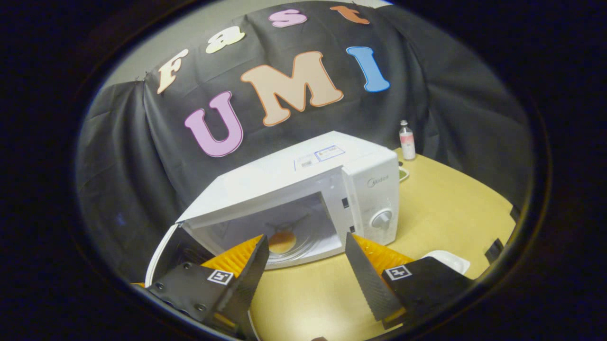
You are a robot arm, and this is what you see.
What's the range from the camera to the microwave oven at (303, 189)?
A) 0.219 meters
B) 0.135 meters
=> A
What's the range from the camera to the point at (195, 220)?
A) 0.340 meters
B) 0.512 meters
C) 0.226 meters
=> C
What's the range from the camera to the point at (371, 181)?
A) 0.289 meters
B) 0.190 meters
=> B
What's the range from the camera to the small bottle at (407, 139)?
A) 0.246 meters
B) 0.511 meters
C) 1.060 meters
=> B
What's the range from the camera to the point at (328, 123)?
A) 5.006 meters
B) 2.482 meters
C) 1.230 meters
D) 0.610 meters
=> D
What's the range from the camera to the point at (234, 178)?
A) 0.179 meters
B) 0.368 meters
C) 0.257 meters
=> B
